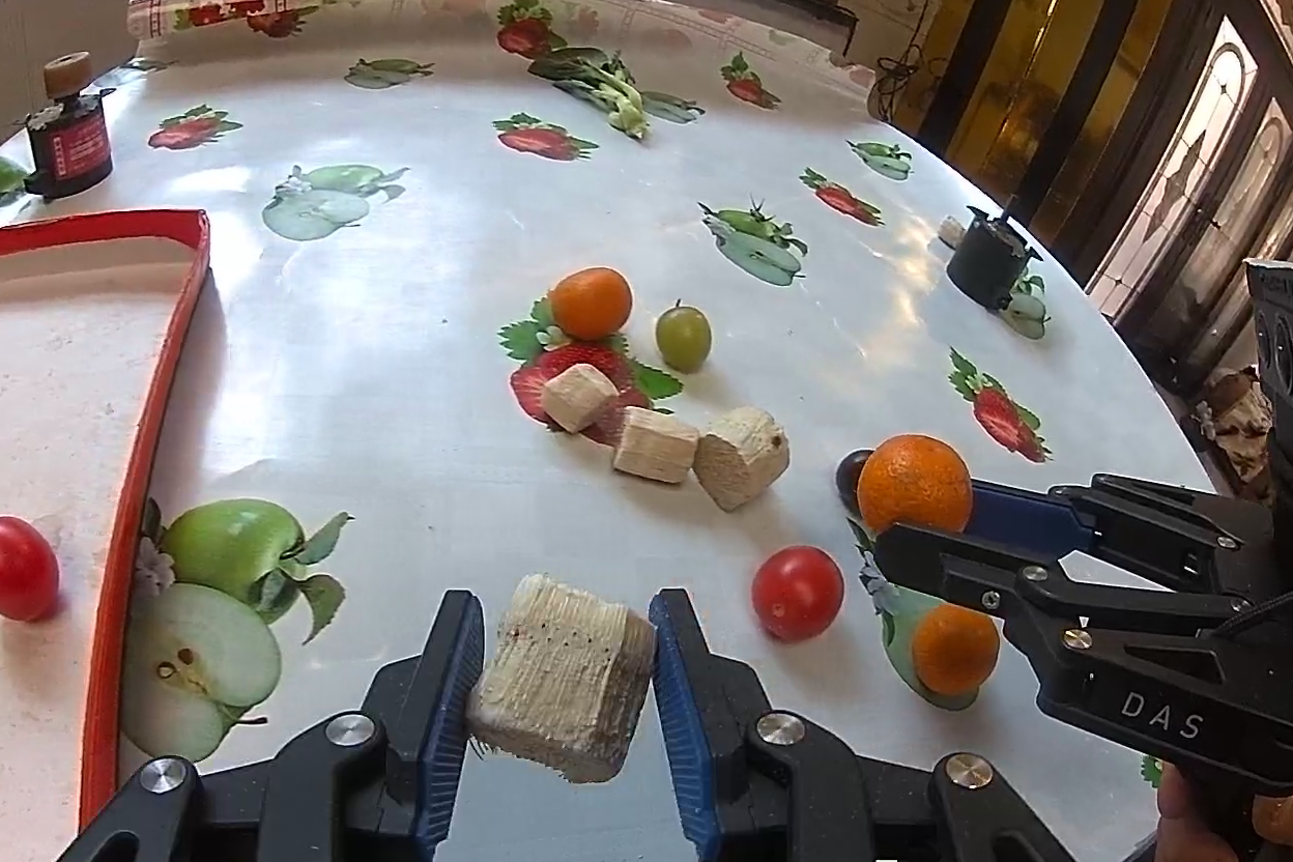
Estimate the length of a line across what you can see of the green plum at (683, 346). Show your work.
Real size ~ 3.1 cm
Endpoints: (683, 305), (683, 374)
Size in the image = 374 - 305 = 69 px
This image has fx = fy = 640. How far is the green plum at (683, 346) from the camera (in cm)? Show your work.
Depth = focal length * real size / size in the image = 640 * 3.1 / 69 = 28.8 cm
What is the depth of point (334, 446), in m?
0.219
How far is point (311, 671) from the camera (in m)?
0.165
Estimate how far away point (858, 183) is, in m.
0.532
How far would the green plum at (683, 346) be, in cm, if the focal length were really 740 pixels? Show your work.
Depth = focal length * real size / size in the image = 740 * 3.1 / 69 = 33.2 cm
